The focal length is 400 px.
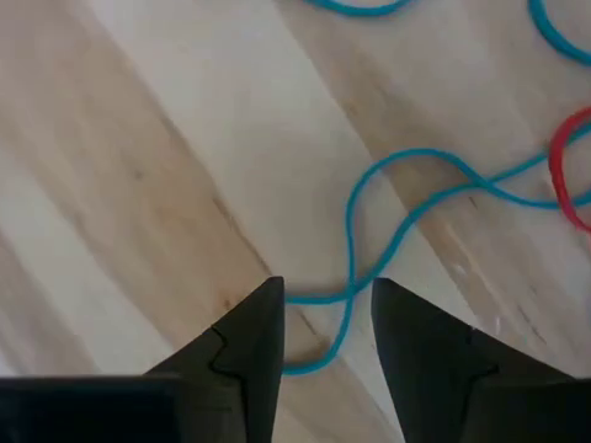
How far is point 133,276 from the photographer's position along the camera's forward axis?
122mm

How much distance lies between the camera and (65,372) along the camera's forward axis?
0.125m

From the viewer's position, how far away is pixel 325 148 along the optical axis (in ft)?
0.395

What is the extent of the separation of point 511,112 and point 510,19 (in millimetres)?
27

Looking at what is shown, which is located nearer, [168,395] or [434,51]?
[168,395]

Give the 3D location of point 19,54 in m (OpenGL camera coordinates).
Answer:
(-0.078, 0.047, -0.111)

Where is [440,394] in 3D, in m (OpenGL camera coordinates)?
(0.025, -0.030, -0.068)

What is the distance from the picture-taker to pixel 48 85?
0.113 m

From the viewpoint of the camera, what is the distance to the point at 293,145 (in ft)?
0.393

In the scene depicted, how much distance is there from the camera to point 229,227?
4.80 inches

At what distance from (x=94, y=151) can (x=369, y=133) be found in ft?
0.268

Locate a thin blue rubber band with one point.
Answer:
(414, 209)

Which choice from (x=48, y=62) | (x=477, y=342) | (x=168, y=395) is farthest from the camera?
(x=48, y=62)

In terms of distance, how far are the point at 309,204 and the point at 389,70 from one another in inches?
1.82

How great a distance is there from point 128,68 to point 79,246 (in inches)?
2.16

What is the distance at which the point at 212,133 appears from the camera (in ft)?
0.386

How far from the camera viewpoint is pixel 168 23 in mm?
113

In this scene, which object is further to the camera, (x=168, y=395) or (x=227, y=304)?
(x=227, y=304)
